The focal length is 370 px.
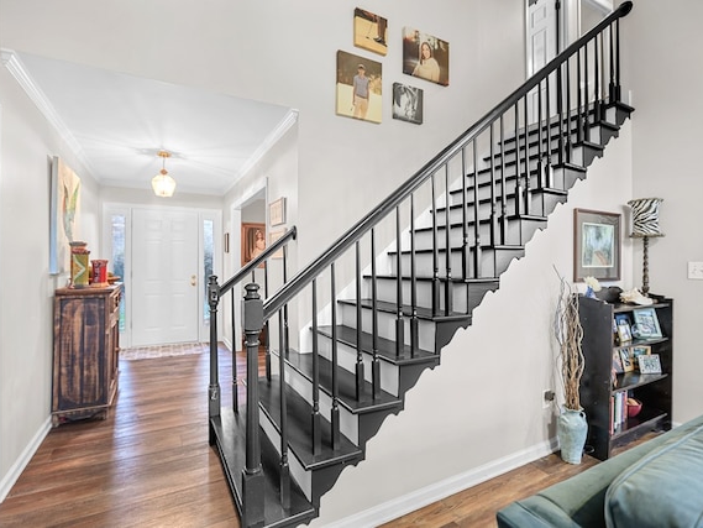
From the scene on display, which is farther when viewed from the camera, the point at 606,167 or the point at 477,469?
the point at 606,167

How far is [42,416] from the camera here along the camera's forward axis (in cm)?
270

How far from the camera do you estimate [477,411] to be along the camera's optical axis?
2130 millimetres

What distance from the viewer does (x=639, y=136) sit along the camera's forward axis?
115 inches

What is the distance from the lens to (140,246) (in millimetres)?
5395

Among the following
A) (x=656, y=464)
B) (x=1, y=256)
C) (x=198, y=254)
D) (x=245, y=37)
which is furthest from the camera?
(x=198, y=254)

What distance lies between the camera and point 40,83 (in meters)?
2.37

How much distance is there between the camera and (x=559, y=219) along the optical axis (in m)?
2.45

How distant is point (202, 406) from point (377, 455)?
2035 mm

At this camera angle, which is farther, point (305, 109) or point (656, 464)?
point (305, 109)

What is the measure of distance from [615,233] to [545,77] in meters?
1.33

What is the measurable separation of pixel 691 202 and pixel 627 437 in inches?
69.3

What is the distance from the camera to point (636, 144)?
2.94 m

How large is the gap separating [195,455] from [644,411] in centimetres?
331

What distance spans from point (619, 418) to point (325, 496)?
2.19 m

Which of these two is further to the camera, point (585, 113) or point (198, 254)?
point (198, 254)

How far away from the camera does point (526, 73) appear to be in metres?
3.66

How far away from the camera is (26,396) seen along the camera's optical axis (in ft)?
7.88

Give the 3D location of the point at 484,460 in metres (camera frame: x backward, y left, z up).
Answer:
(-2.18, -0.79, -1.16)

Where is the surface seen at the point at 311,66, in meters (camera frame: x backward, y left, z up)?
(-2.64, 0.28, 1.39)

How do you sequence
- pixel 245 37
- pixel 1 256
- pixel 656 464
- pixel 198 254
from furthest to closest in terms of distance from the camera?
1. pixel 198 254
2. pixel 245 37
3. pixel 1 256
4. pixel 656 464

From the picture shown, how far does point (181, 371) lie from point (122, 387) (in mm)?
608

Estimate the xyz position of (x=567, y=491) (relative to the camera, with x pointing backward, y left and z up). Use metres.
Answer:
(-0.76, -0.45, -0.47)
